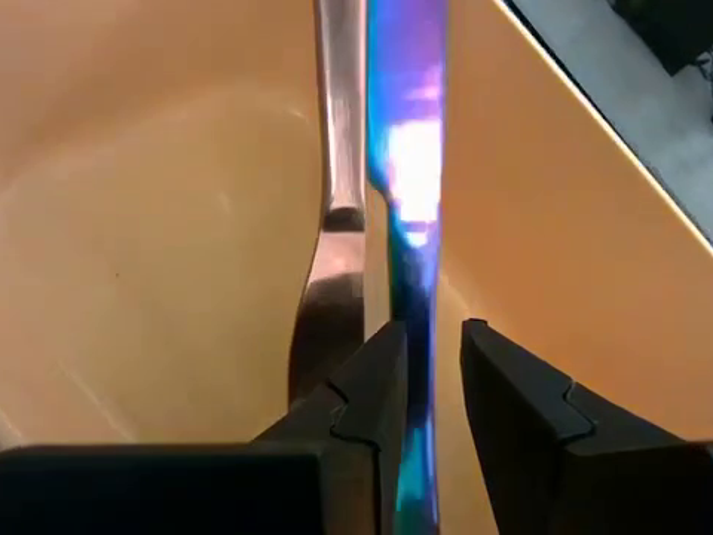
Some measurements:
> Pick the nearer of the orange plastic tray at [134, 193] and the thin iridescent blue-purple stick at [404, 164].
thin iridescent blue-purple stick
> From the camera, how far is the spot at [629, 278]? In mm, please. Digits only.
133
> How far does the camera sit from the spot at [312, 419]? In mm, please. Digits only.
65
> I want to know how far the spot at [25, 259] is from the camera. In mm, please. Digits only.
130
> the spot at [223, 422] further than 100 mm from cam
Yes
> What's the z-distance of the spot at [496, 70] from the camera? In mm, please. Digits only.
132
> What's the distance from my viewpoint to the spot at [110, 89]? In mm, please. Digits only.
144
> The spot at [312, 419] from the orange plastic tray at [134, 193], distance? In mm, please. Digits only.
109
